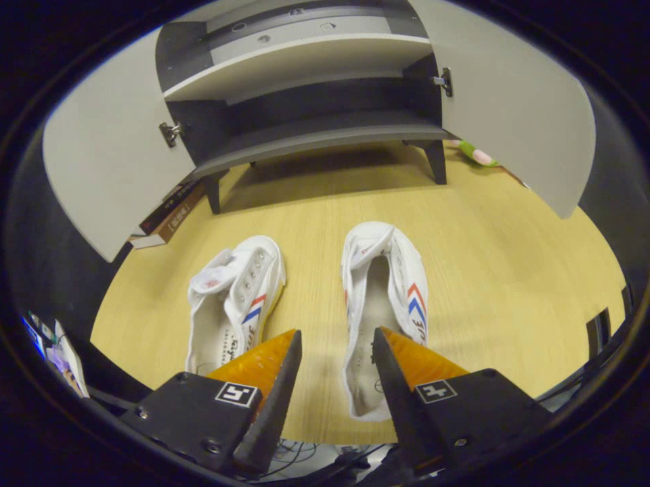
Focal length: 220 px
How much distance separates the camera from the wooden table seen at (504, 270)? The camera is 20.4 cm from the wooden table seen at (504, 270).
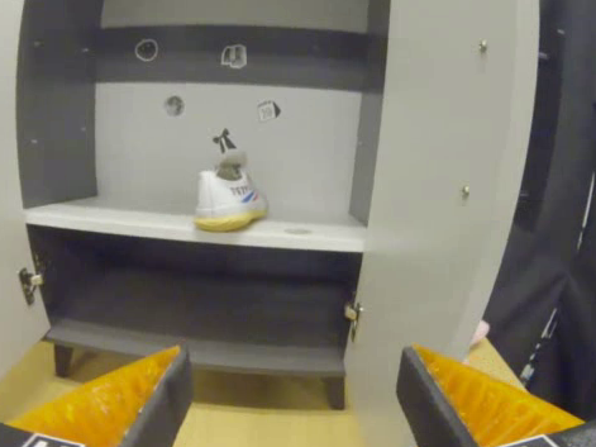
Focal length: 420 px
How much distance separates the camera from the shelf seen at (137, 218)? The camera is 52.0 cm from the shelf seen at (137, 218).
